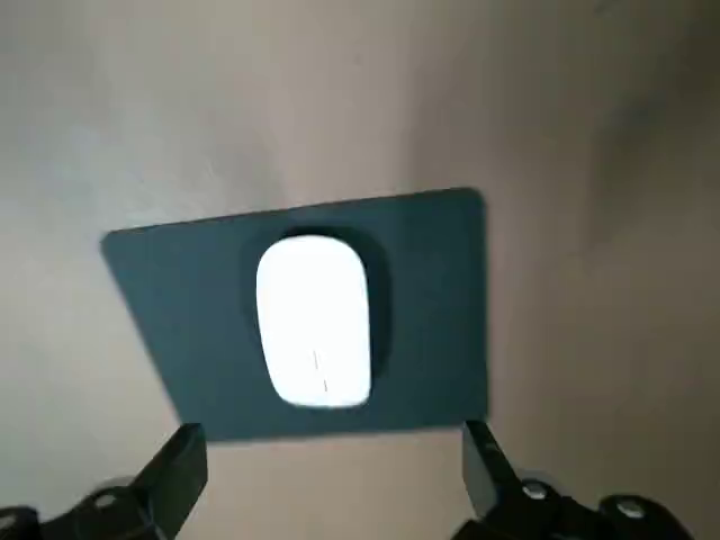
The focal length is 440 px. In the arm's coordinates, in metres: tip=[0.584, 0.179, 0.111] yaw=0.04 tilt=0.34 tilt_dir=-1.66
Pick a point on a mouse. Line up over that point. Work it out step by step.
Mouse: pixel (315, 317)
Where the gripper would land: (353, 303)
Offset right in the image ≈ -0.020 m
Offset up in the image ≈ -0.010 m
Image right, in the arm's axes = (cos(yaw), sin(yaw)) = (cos(0.04), sin(0.04)) = (0.999, 0.040)
Image up, in the arm's axes = (-sin(yaw), cos(yaw)) = (-0.040, 0.999)
Move = offset right * image right + offset up * image up = -0.020 * (0.999, 0.040) + (-0.010) * (-0.040, 0.999) = (-0.020, -0.011) m
Goal = tip + move = (0.584, 0.179) + (-0.020, -0.011) = (0.564, 0.168) m
Length of the move = sqrt((-0.020)^2 + (-0.011)^2) = 0.023 m
Lined up before moving (within 0.02 m)? 0.023 >= 0.02, so no
